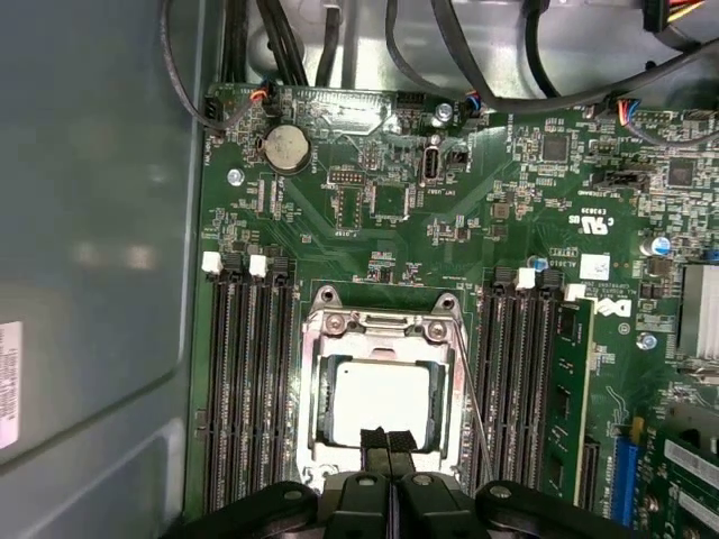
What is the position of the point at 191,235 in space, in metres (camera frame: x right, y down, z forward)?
(-0.077, -0.019, 0.204)

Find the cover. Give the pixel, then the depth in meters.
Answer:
(382, 330), 0.201 meters

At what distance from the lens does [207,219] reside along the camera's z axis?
208 mm

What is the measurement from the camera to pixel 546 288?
0.190m

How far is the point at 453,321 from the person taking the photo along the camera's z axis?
201 mm

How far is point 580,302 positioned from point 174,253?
173 millimetres

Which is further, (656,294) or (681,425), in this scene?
(656,294)

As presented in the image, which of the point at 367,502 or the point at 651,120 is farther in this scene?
the point at 651,120

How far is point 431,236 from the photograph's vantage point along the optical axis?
20.5 centimetres

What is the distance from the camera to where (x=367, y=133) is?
20.5cm

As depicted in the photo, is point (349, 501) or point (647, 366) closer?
point (349, 501)

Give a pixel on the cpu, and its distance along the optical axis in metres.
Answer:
(382, 399), 0.200 metres

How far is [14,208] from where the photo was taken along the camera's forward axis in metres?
0.104

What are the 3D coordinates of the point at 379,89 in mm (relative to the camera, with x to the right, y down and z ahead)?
(10, -92, 218)

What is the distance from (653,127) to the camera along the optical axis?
201mm

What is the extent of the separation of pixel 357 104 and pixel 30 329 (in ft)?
0.510

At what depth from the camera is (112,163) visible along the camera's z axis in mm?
143

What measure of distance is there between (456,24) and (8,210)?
0.461 ft

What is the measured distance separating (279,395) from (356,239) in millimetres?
81
